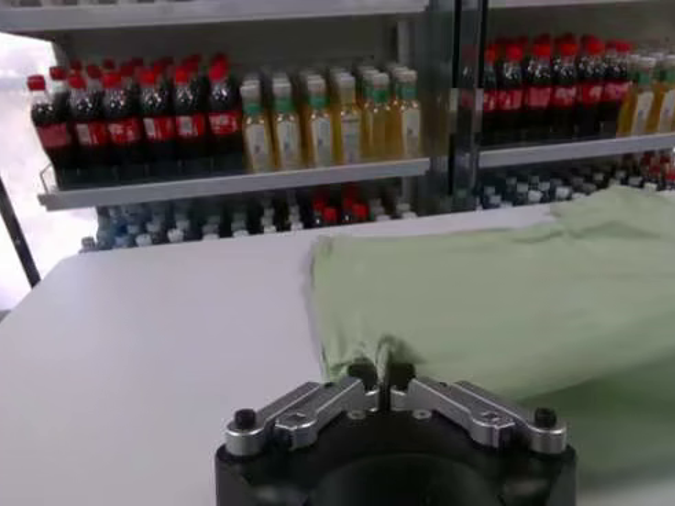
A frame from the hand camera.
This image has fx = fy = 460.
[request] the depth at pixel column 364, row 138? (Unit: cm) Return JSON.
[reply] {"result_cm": 107.7}
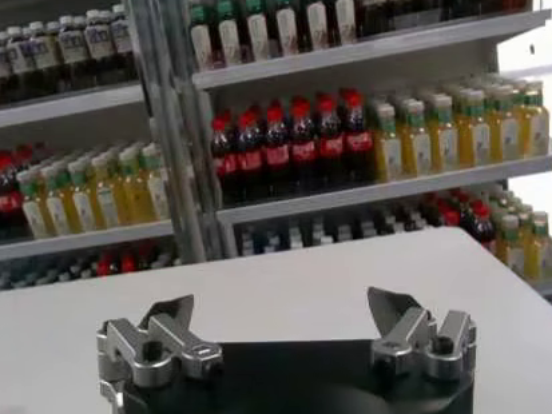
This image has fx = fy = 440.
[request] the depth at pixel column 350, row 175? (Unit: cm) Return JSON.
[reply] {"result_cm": 117.1}
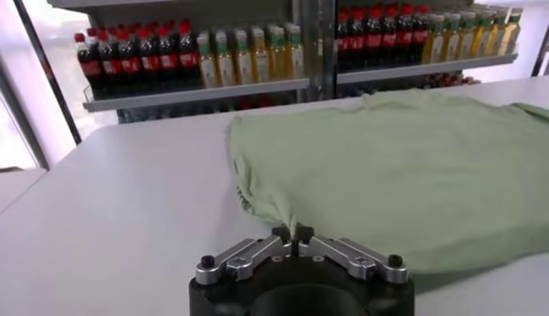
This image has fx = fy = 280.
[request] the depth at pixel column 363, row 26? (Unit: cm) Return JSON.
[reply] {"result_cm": 114.9}
